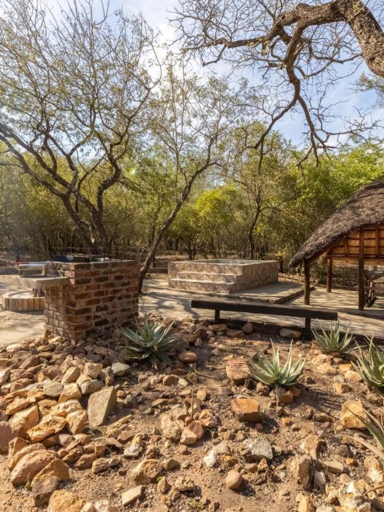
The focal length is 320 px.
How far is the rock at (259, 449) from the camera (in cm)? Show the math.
Edges: (244, 449), (273, 449)
Physical size ≈ 17.9 cm
Size in pixels = 273 - 244 = 29 px
Depth = focal length * physical size / size in pixels = 320 * 17.9 / 29 = 197.5 cm
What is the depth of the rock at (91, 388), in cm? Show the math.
Edges: (81, 393), (103, 382)
Physical size ≈ 20.3 cm
Size in pixels = sqrt((103 - 81)^2 + (393 - 382)^2) = 25 px
Depth = focal length * physical size / size in pixels = 320 * 20.3 / 25 = 259.8 cm
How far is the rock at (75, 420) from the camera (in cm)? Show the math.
Edges: (76, 410), (76, 434)
Physical size ≈ 16.9 cm
Size in pixels = 434 - 410 = 24 px
Depth = focal length * physical size / size in pixels = 320 * 16.9 / 24 = 225.3 cm
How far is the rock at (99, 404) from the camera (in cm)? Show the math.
Edges: (101, 388), (101, 425)
Physical size ≈ 28.3 cm
Size in pixels = 425 - 388 = 37 px
Depth = focal length * physical size / size in pixels = 320 * 28.3 / 37 = 244.8 cm
